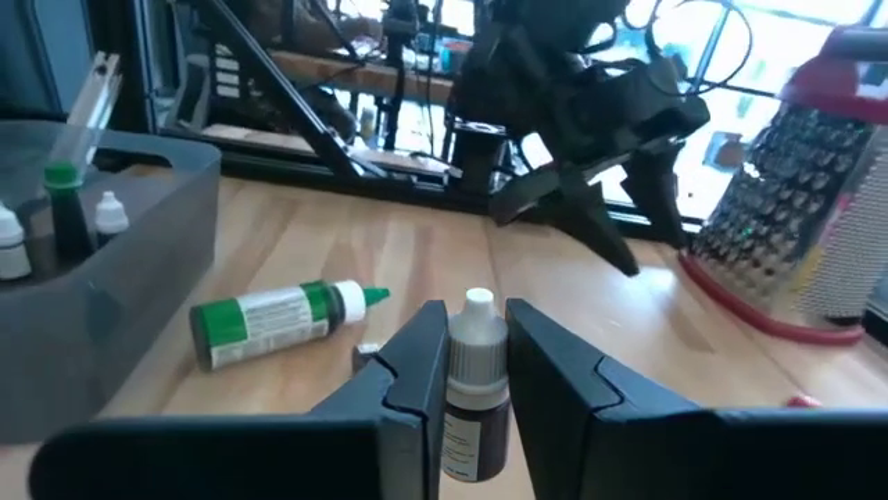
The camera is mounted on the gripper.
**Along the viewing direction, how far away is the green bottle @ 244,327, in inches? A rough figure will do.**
9 in

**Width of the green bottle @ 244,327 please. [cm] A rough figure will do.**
3 cm

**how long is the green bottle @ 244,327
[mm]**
120 mm

